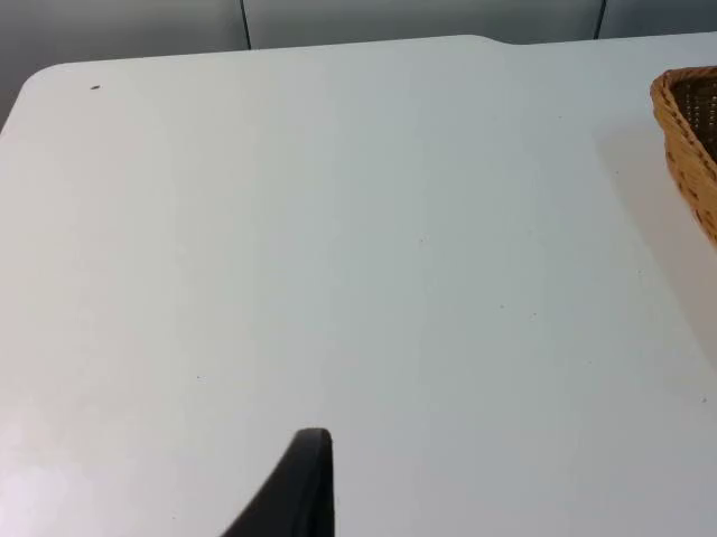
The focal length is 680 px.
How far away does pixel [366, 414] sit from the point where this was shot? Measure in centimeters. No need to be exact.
Around 44 centimeters.

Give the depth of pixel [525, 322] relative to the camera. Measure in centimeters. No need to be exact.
Around 49 centimeters.

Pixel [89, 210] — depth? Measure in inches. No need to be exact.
Around 23 inches.

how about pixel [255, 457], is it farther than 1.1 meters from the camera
No.

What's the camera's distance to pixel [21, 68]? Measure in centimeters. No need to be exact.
Around 84 centimeters.

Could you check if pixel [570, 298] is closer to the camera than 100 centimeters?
Yes.

